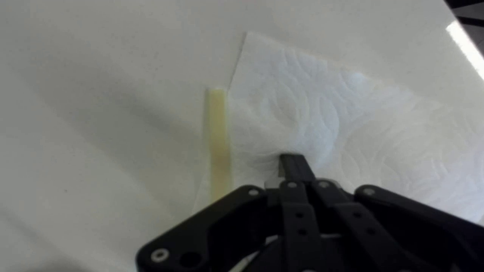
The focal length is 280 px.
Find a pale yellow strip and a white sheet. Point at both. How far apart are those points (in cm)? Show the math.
Pale yellow strip: at (219, 146), depth ≈ 16.7 cm
White sheet: at (379, 136), depth ≈ 16.3 cm
Gap in the image plane ≈ 9.4 cm
Depth gap = 16.7 − 16.3 = 0.4 cm
Straight-line distance = √(gap in the image plane² + depth gap²) = √(9.4² + 0.4²) = 9.4 cm
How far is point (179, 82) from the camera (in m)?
0.16
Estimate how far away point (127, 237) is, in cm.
19.1
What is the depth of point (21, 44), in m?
0.16
